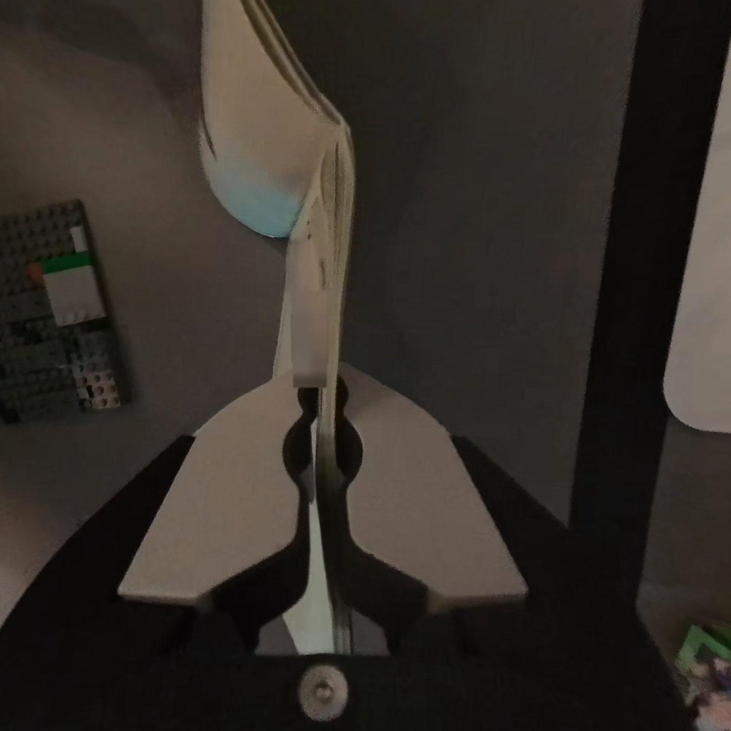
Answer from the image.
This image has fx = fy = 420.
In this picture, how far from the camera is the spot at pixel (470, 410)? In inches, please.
10.5 in.
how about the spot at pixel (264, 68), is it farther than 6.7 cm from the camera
Yes.
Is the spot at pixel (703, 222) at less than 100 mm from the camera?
No.
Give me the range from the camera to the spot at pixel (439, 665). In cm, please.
The camera is 5.0 cm from the spot at pixel (439, 665).
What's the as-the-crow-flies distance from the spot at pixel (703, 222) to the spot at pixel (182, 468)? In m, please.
Straight line: 0.291 m.
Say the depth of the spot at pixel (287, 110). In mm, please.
104 mm.
